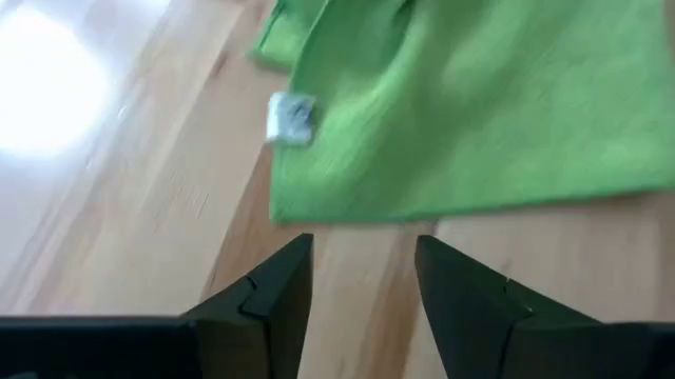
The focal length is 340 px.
How far back from the lens is the small white tag (inches)? No need to be exact. 6
